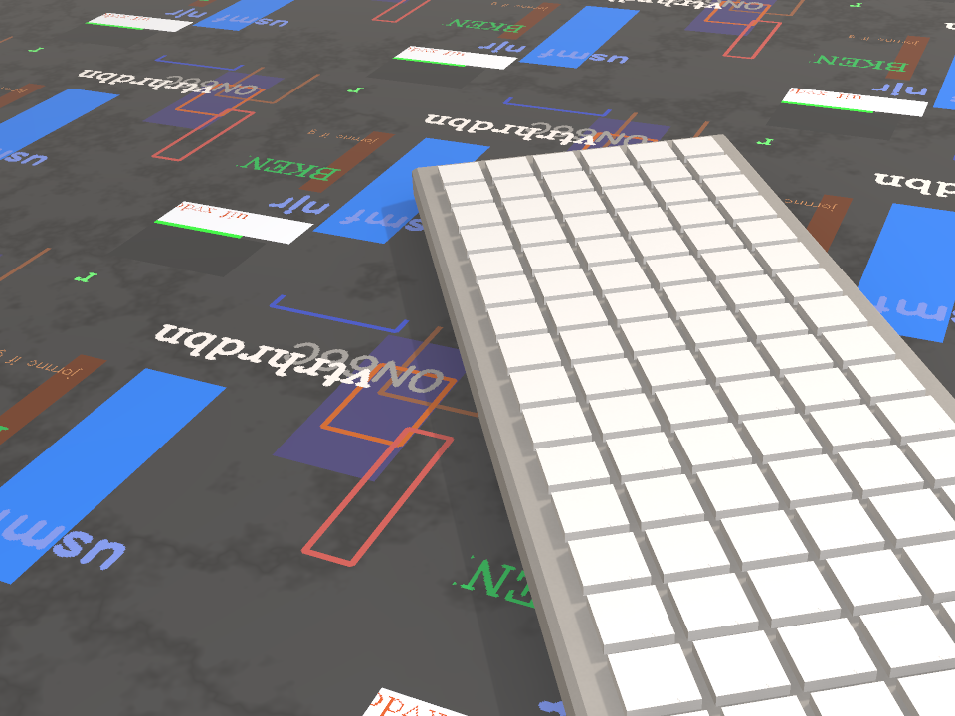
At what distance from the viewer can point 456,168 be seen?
49.2 cm

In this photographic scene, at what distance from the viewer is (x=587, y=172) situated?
49.1cm

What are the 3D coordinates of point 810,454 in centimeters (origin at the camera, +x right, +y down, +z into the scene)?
(8.7, 2.5, 33.1)

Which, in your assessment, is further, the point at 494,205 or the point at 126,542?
the point at 494,205

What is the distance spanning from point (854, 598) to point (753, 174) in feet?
0.77

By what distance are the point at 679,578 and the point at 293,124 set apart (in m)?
0.36

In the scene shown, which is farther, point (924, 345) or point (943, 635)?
point (924, 345)

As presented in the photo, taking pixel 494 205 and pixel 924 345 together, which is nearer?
pixel 924 345

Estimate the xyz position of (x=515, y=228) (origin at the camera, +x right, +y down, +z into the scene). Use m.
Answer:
(0.014, -0.046, 0.446)

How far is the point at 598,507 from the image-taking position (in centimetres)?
31.4

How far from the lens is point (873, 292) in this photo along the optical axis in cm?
43.0

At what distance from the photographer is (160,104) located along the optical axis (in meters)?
0.61

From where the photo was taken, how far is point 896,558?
0.963 feet

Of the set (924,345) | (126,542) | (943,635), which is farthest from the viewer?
(924,345)

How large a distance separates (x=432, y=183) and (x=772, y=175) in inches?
5.50

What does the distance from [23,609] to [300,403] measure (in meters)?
0.11

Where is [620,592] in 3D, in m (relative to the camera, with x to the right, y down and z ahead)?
(0.033, 0.053, 0.288)

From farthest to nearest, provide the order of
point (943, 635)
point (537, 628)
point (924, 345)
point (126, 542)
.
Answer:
1. point (924, 345)
2. point (126, 542)
3. point (537, 628)
4. point (943, 635)

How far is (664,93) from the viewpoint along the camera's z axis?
0.60m

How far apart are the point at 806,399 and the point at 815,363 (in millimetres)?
19

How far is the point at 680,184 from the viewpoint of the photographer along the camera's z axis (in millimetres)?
470

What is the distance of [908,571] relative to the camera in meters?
0.29

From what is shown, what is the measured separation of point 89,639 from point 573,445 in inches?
5.17
